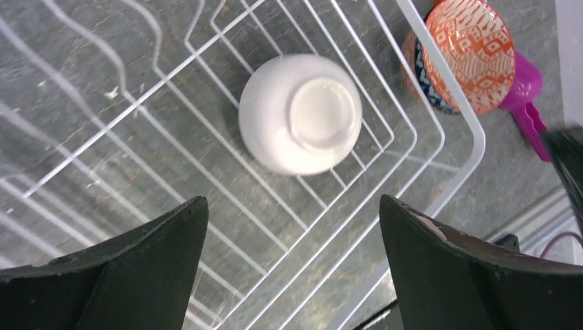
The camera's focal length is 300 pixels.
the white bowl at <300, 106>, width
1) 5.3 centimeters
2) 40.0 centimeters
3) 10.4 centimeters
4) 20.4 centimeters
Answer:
3
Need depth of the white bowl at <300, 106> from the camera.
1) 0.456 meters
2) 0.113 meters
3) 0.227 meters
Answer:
3
